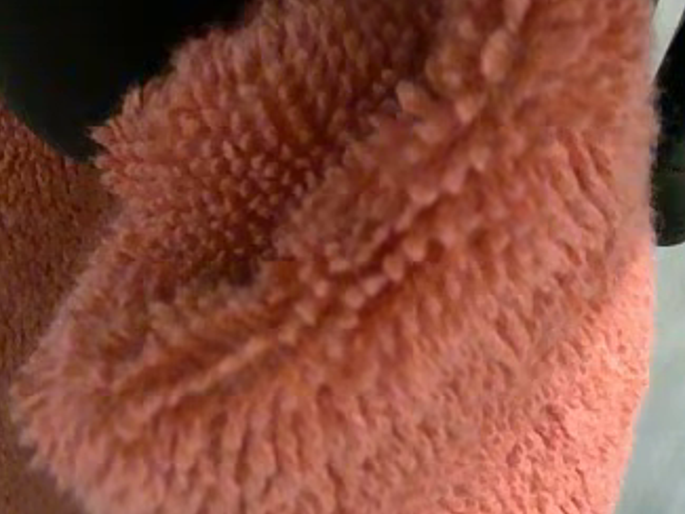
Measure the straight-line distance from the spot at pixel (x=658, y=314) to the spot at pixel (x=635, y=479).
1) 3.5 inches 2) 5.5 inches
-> 1
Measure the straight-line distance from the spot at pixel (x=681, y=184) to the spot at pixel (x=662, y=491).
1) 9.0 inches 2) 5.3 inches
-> 1
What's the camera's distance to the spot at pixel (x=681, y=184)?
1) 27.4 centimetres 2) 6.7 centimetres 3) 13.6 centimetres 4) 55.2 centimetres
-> 1
